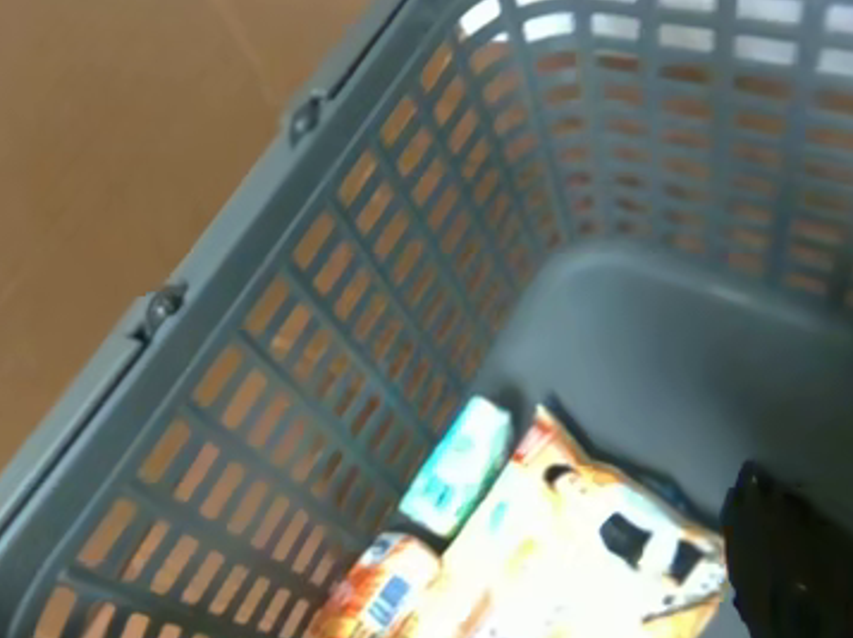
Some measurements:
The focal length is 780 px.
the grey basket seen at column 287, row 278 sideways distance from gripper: 2.3 cm left
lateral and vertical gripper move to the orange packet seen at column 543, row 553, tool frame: 10.1 cm right and 24.4 cm down
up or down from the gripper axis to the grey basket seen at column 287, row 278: down
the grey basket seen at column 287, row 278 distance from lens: 33.5 cm
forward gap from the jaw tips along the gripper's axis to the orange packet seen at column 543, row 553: 20.7 cm
